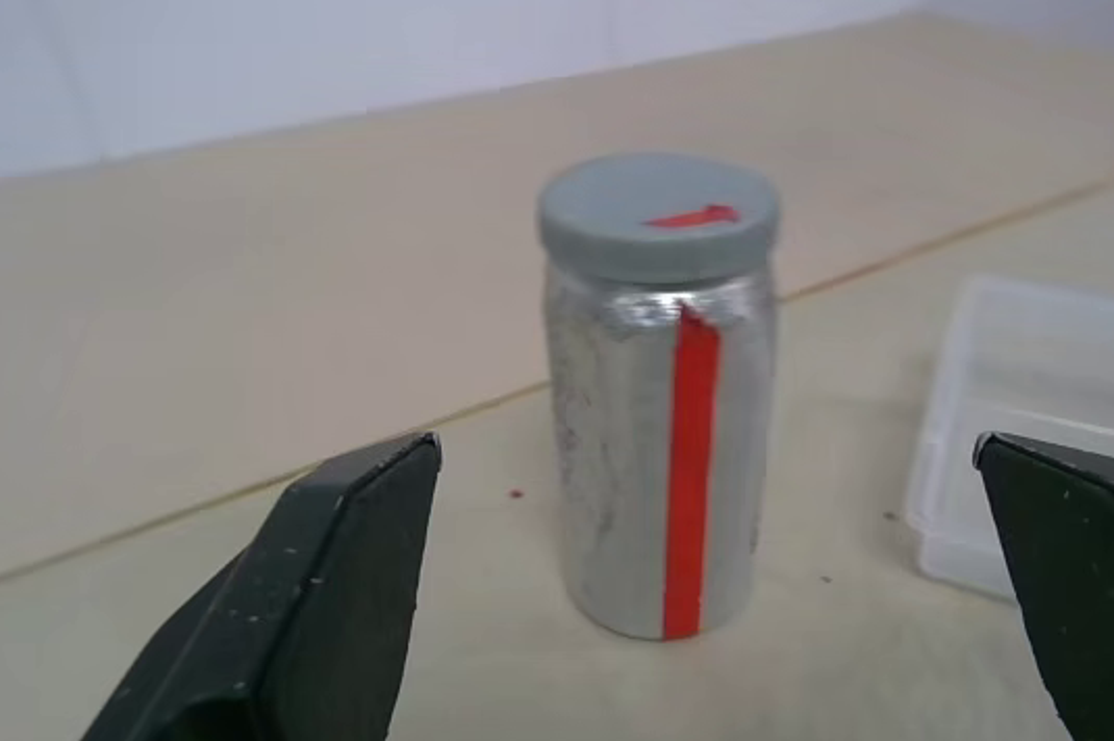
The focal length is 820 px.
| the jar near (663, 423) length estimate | 0.118 m |
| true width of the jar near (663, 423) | 0.049 m |
